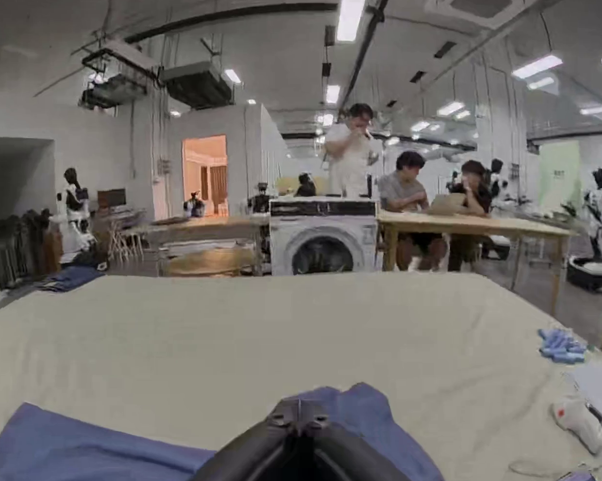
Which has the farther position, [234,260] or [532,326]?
[234,260]

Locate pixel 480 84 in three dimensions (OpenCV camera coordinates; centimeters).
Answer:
(435.2, -402.4, 524.7)

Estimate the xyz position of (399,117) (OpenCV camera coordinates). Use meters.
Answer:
(3.174, -4.094, 8.191)

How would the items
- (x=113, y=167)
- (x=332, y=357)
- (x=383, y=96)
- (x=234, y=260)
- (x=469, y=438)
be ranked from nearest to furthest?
(x=469, y=438)
(x=332, y=357)
(x=234, y=260)
(x=113, y=167)
(x=383, y=96)

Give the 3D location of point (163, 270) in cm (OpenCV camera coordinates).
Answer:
(-98.0, 19.0, 181.0)

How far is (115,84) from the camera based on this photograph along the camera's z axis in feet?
13.669

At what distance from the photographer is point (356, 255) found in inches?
60.69

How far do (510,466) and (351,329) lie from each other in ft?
1.470

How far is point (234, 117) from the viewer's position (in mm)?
6125

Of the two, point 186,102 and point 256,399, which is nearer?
point 256,399

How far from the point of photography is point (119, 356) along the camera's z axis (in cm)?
47.3

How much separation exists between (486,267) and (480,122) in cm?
447.0

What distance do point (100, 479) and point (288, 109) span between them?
9.657 meters

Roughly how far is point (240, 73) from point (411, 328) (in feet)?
31.242

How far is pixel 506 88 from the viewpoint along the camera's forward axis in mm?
4912

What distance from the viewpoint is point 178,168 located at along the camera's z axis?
247.41 inches

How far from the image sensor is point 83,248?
3088mm

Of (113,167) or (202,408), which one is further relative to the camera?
(113,167)

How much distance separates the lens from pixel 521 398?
1.038 feet

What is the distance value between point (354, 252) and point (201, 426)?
51.87 inches

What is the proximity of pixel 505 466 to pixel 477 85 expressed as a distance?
7889 millimetres

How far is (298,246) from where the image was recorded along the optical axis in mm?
1542

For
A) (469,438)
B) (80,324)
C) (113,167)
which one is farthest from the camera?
(113,167)
